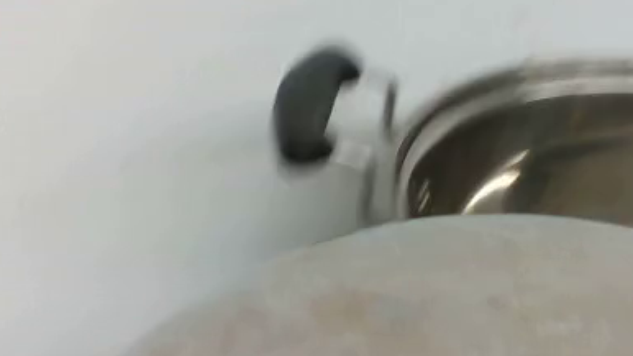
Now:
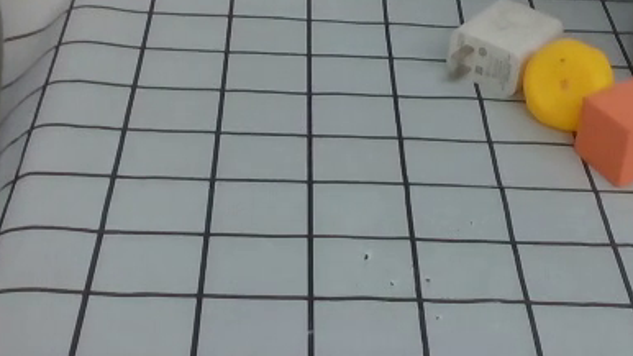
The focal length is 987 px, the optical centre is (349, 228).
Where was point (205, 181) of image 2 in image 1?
out of view
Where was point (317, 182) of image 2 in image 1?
out of view
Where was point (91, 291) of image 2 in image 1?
out of view
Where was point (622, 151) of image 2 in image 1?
out of view
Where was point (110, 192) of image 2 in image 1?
out of view
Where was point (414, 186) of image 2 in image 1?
out of view
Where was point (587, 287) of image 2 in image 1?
out of view
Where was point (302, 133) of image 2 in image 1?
out of view
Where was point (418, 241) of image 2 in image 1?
out of view
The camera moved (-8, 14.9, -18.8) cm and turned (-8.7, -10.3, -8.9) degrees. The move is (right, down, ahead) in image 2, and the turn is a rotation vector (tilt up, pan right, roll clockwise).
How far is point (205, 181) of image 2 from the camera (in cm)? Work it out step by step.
Match in image 1: out of view, so can't triangulate
Estimated depth ≈ 48.8 cm
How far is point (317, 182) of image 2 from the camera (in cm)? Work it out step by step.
Match in image 1: out of view, so can't triangulate
Estimated depth ≈ 49.3 cm
